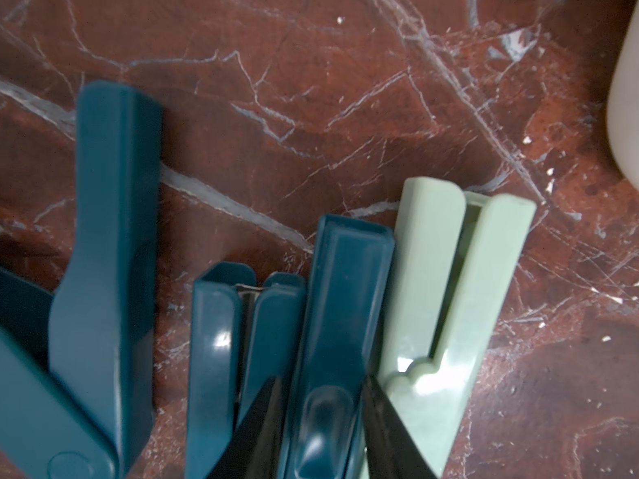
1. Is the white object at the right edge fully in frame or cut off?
It is cut off by the right edge of the frame.
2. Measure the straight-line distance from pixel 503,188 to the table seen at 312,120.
Looks like 3 inches.
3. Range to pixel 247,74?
I'd say 4 inches.
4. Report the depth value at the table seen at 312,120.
Looks like 4 inches.
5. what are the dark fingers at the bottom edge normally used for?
Gripping and picking up objects
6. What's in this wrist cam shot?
Several dark teal handled items and one pale green one lie on a reddish-brown marble-look surface with white veins, with dark gripper tips at the bottom and part of a white object at the right edge.
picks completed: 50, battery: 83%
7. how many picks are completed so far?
50 picks
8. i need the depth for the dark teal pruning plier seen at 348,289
Maybe 3 inches.
